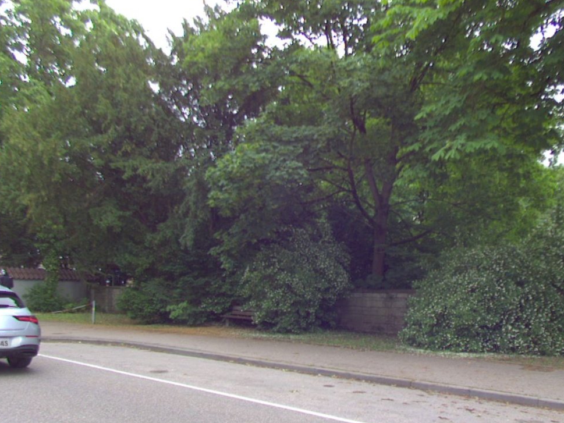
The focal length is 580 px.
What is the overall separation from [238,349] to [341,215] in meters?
7.60

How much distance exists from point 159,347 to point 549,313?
8.76 meters

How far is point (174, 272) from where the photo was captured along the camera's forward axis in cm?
1953

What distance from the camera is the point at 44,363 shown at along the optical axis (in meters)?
8.23

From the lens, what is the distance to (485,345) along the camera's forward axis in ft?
39.4

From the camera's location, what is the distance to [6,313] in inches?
317

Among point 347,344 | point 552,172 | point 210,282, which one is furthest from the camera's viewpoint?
point 552,172

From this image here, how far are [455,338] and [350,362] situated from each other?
8.30ft

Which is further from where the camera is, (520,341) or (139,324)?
(139,324)

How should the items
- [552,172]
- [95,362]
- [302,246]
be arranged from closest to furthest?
[95,362] < [302,246] < [552,172]

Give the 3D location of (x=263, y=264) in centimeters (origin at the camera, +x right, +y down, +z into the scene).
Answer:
(-49, 148, 1654)

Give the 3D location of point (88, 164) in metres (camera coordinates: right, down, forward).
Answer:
(-6.69, -1.54, 20.92)

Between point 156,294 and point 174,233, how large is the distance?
2066mm

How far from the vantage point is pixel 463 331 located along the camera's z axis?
12.1 m

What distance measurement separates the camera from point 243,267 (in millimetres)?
19423

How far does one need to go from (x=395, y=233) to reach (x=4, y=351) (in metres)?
14.2

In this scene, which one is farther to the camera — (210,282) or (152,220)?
(152,220)

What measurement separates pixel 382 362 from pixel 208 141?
9.61 m

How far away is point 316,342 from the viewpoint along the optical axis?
14347 mm

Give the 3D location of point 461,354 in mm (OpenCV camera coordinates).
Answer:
(3825, 2957, 11929)

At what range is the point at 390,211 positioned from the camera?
1874 centimetres

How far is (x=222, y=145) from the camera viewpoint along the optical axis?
17.5 metres
